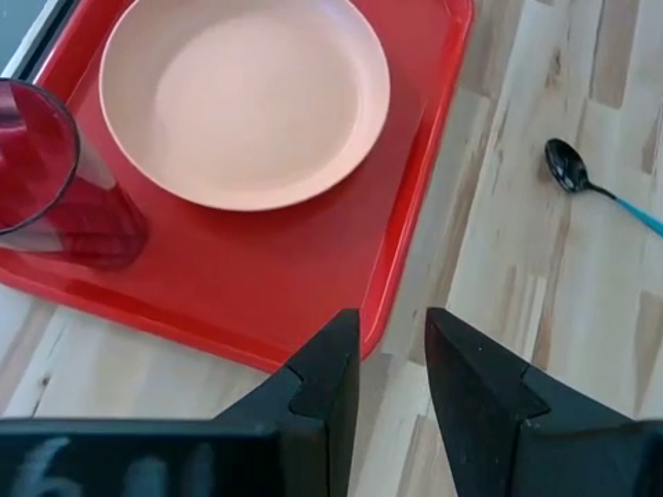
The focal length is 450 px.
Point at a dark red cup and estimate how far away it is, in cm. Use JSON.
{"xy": [17, 191], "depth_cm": 28.8}
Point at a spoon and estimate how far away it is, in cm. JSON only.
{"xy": [567, 166], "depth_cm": 43.6}
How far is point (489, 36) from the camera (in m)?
0.486
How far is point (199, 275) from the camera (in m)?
0.384
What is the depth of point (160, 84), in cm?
41.3
